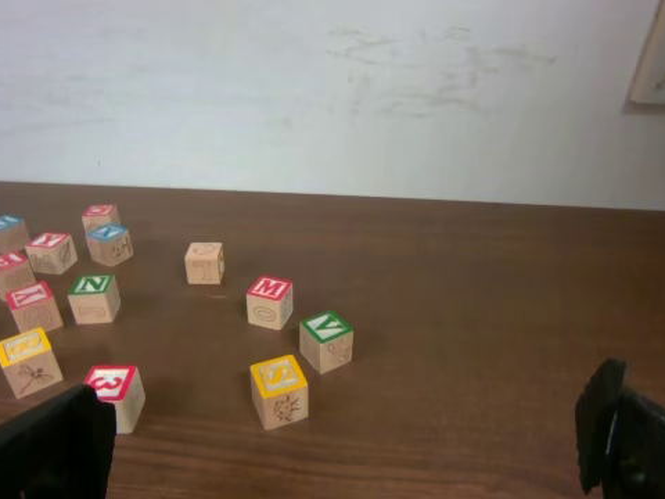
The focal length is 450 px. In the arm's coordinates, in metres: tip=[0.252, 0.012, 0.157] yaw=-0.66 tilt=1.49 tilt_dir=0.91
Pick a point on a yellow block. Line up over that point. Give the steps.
Yellow block: at (277, 374)
Where the gripper would land: below the image
Gap right in the image ≈ -0.028 m
Gap up in the image ≈ 0.148 m
Image right, in the arm's axes = (cos(yaw), sin(yaw)) = (cos(-0.66), sin(-0.66)) = (0.790, -0.613)
Image up, in the arm's axes = (-sin(yaw), cos(yaw)) = (0.613, 0.790)
Move = gap right * image right + gap up * image up = -0.028 * (0.790, -0.613) + 0.148 * (0.613, 0.790) = (0.069, 0.134) m
New position = tip + move = (0.252, 0.012) + (0.069, 0.134) = (0.321, 0.146) m
Distance to move = sqrt(0.069^2 + 0.134^2) = 0.151 m
Lined up before moving (within 0.02 m)? 0.151 >= 0.02, so no
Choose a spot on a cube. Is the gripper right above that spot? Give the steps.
Cube: at (28, 362)
Where the gripper would land: below the image
Gap right in the image ≈ -0.198 m
Gap up in the image ≈ 0.159 m
Image right, in the arm's axes = (cos(yaw), sin(yaw)) = (cos(-0.66), sin(-0.66)) = (0.790, -0.613)
Image up, in the arm's axes = (-sin(yaw), cos(yaw)) = (0.613, 0.790)
Move = gap right * image right + gap up * image up = -0.198 * (0.790, -0.613) + 0.159 * (0.613, 0.790) = (-0.059, 0.247) m
New position = tip + move = (0.252, 0.012) + (-0.059, 0.247) = (0.193, 0.259) m
Distance to move = sqrt((-0.059)^2 + 0.247^2) = 0.254 m
Lined up (within 0.02 m)? 0.254 >= 0.02, so no
